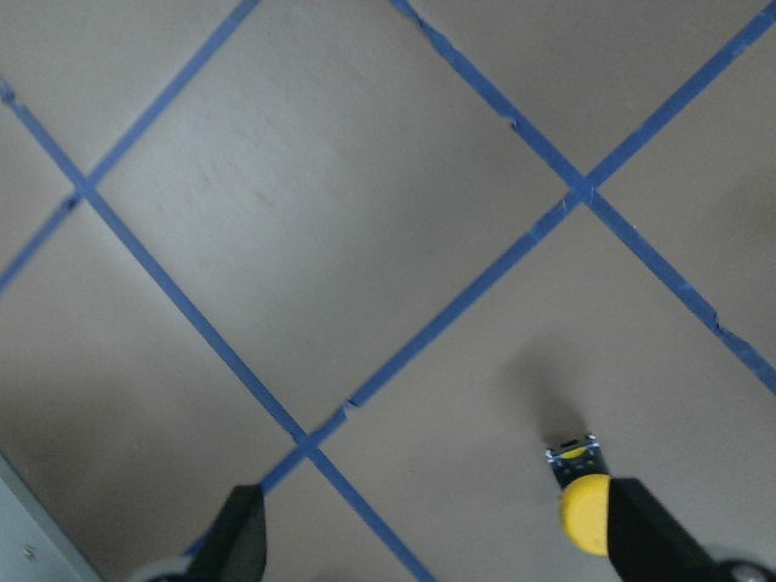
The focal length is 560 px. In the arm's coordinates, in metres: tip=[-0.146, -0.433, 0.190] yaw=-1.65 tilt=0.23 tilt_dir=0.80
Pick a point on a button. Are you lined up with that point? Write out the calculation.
Button: at (582, 505)
Where the gripper would land: (466, 392)
Gap right in the image ≈ 0.061 m
Gap up in the image ≈ -0.052 m
Image right, in the arm's axes = (cos(yaw), sin(yaw)) = (cos(-1.65), sin(-1.65)) = (-0.079, -0.997)
Image up, in the arm's axes = (-sin(yaw), cos(yaw)) = (0.997, -0.079)
Move = gap right · image right + gap up · image up = 0.061 · (-0.079, -0.997) + (-0.052) · (0.997, -0.079) = (-0.057, -0.057) m
New position = tip + move = (-0.146, -0.433) + (-0.057, -0.057) = (-0.203, -0.490) m
Distance to move = √((-0.057)² + (-0.057)²) = 0.081 m
Lined up (within 0.02 m)? 0.081 ≥ 0.02, so no
